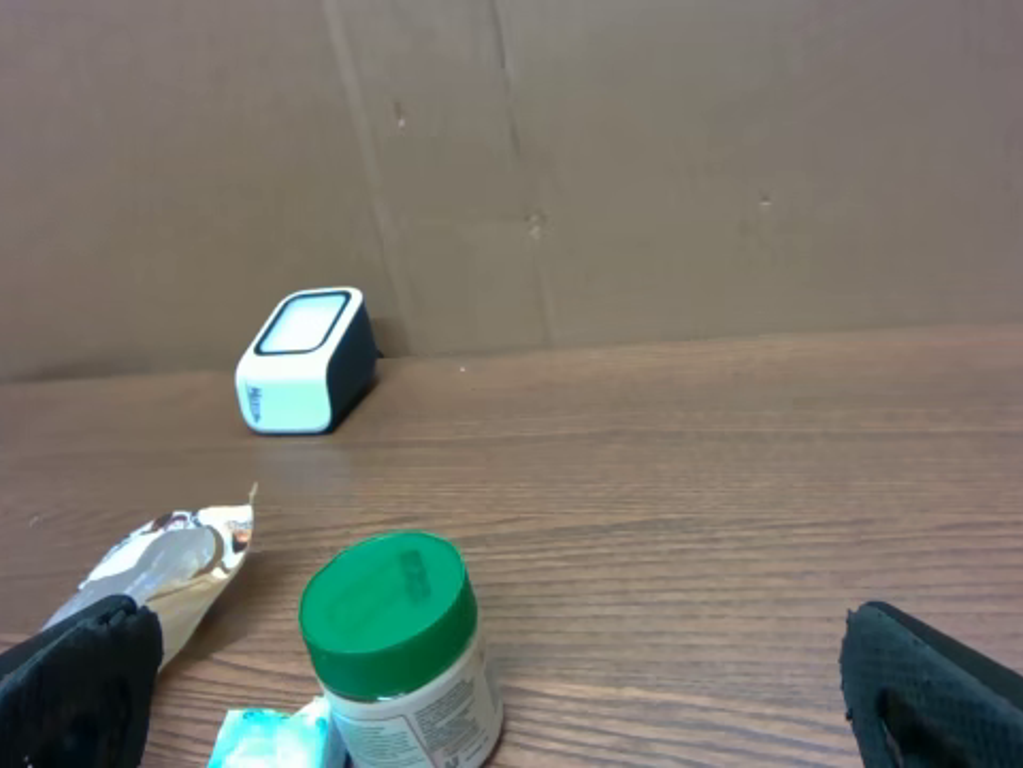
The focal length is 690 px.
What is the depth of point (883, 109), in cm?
50.2
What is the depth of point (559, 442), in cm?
50.0
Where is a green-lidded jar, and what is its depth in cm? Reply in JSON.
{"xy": [388, 604], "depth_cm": 25.5}
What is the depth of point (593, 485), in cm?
44.3
